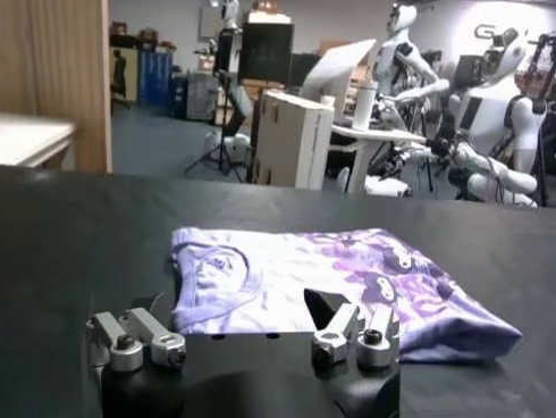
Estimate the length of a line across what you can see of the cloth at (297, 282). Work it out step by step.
Physical span ~ 27.5 cm
Edges: (179, 268), (483, 306)
Span in the image = sqrt((483 - 179)**2 + (306 - 268)**2) = 306 px
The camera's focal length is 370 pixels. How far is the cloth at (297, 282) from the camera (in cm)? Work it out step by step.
Depth = focal length * physical span / span in the image = 370 * 27.5 / 306 = 33.3 cm
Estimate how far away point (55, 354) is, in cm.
27.8
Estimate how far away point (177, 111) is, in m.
6.669
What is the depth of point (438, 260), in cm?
49.6
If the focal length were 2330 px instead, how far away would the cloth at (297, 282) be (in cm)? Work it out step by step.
Depth = focal length * physical span / span in the image = 2330 * 27.5 / 306 = 209.4 cm
